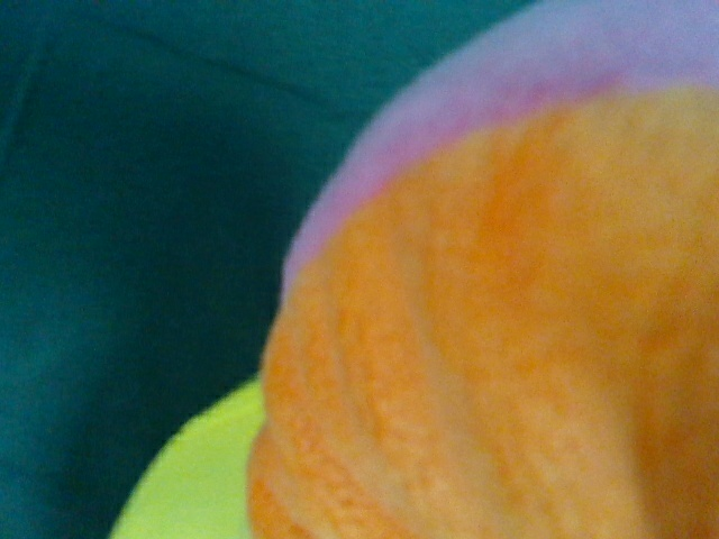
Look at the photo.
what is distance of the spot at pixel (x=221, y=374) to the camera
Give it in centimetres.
27.2 centimetres
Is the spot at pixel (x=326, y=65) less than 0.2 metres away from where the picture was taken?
no
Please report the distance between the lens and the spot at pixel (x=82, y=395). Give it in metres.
0.273 metres
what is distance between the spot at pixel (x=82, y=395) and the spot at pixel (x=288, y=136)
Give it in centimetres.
13.1 centimetres
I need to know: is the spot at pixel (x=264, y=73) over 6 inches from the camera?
yes
